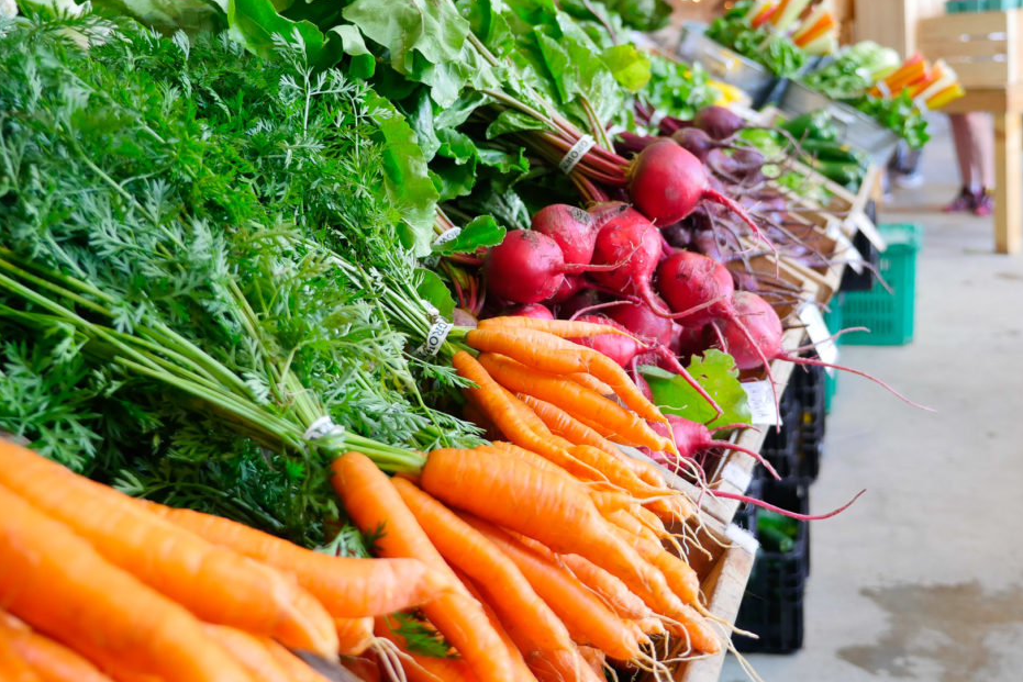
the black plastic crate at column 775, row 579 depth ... 2.94 metres
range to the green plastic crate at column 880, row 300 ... 4.66 metres
